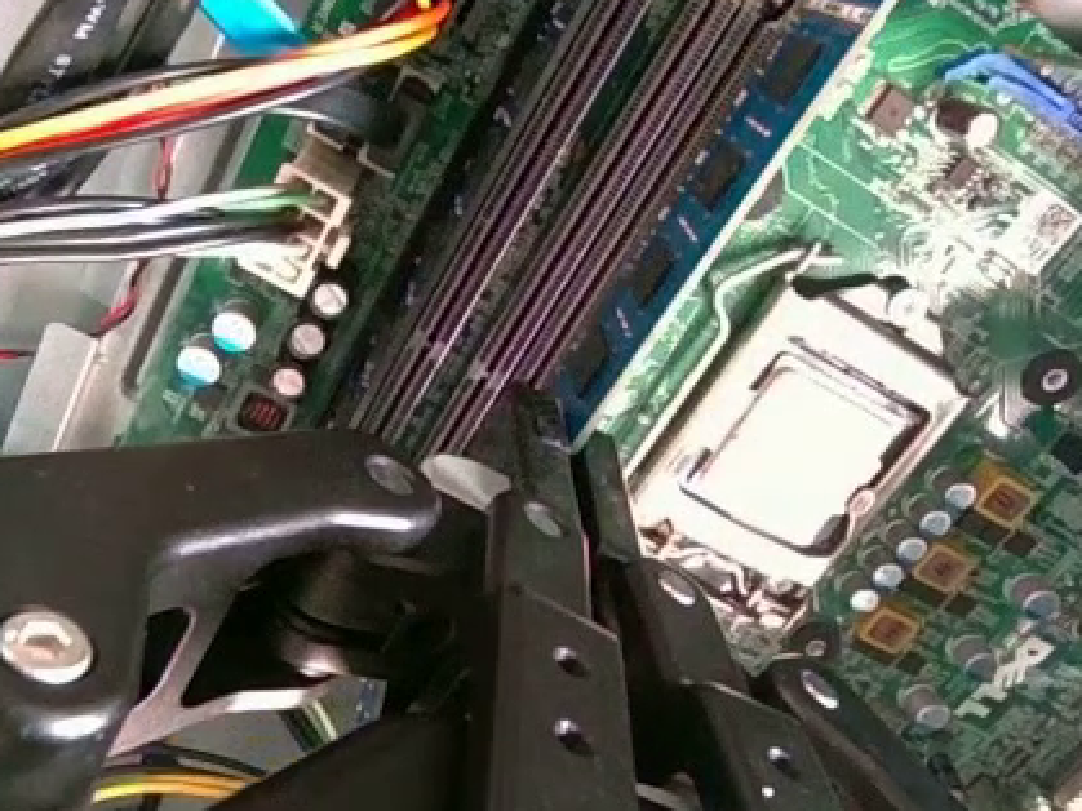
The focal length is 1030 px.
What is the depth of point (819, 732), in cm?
11.4
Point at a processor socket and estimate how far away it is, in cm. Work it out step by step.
Position in the image: (825, 406)
Edges: (711, 548), (890, 329)
Apparent span = sqrt((890 - 711)^2 + (548 - 329)^2) = 283 px
Actual span: about 5.5 cm
Depth = focal length * actual span / apparent span = 1030 * 5.5 / 283 = 20.0 cm
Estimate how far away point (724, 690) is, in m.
0.105
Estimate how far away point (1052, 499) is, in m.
0.214
